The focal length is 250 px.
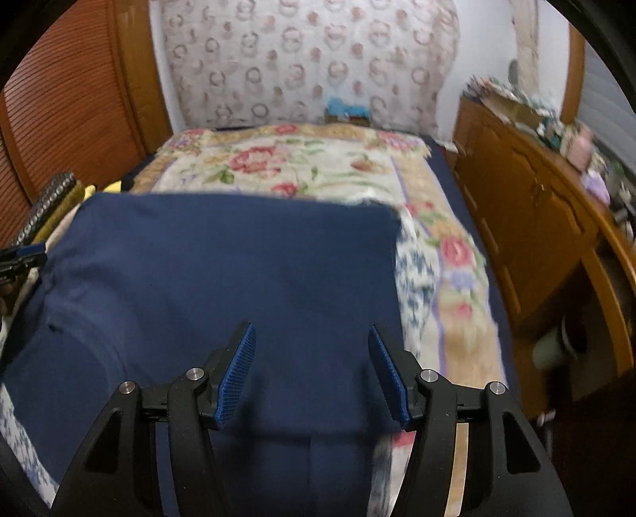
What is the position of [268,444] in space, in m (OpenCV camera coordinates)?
(-0.024, 0.103, 0.112)

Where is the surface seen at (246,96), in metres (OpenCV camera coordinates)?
(-0.499, -1.309, 1.550)

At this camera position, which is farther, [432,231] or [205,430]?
[432,231]

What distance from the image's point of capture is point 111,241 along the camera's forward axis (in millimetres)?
251

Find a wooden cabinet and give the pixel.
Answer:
(536, 222)

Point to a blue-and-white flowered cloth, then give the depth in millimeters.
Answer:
[417, 270], 488 millimeters

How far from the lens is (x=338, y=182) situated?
789 mm

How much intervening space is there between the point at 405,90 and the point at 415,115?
0.21 m

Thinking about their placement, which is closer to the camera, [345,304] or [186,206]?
[345,304]

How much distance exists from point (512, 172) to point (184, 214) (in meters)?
1.37

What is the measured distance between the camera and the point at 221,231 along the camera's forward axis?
0.23m

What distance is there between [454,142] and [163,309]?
2115 mm

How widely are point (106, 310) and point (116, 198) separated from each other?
0.699 feet

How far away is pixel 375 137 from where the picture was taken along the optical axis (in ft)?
3.42

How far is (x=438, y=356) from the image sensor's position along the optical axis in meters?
0.39

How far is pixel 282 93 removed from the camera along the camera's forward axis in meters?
1.53

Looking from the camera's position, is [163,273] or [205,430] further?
[163,273]

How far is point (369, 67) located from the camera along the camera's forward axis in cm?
128.0

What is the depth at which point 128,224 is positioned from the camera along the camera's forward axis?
0.27 m
